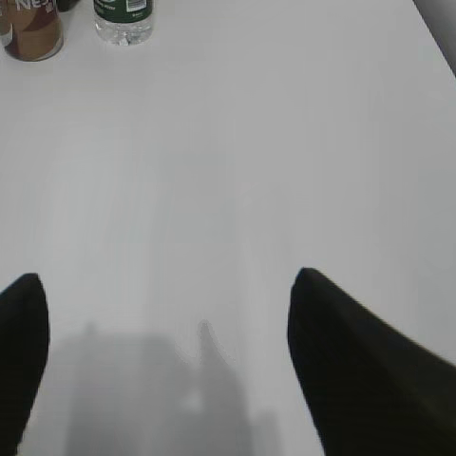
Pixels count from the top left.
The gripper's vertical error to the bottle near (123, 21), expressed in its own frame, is 57 mm up.
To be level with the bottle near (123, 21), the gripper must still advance 283 mm.
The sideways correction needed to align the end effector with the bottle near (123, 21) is 32 mm left.
